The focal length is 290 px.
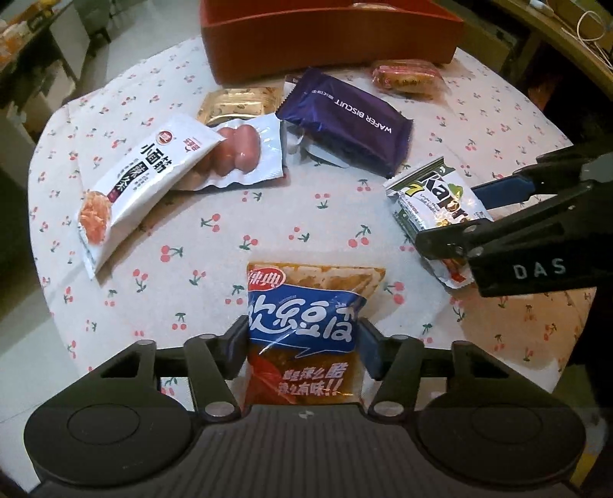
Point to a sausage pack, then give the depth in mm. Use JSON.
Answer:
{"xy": [234, 153], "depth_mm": 195}

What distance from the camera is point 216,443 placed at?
47 millimetres

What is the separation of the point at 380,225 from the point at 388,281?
40 mm

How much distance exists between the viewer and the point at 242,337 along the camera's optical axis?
0.122 metres

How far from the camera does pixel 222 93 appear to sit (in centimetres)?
22.7

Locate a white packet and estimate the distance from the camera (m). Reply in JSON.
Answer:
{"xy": [142, 184], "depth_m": 0.167}

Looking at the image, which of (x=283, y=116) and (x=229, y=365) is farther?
(x=283, y=116)

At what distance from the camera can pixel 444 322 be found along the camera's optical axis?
0.544 feet

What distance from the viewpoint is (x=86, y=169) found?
0.210 m

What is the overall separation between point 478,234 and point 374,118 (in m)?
0.141

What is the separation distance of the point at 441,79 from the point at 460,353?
25.9 centimetres

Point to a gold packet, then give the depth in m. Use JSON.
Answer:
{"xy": [238, 102], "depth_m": 0.220}

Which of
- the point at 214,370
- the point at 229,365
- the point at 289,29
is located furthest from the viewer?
the point at 289,29

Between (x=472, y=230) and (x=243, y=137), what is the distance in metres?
0.169

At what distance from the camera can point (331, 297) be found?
13.5cm

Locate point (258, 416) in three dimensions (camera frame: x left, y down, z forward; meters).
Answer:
(0.011, 0.036, 0.057)

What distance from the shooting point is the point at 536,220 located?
0.283 ft

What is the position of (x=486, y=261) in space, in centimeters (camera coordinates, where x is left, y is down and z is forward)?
(-6.6, 0.1, 9.0)

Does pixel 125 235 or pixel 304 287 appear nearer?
pixel 304 287

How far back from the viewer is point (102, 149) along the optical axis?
0.218 meters
